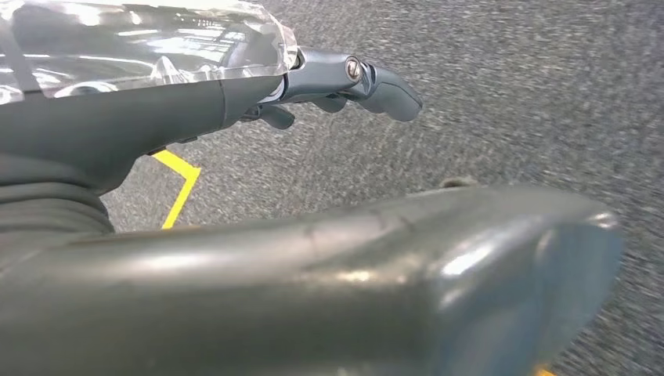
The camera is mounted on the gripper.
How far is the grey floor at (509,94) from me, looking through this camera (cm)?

65.3 cm

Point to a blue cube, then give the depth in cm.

blue cube not found

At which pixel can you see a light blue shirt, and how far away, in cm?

not in this picture

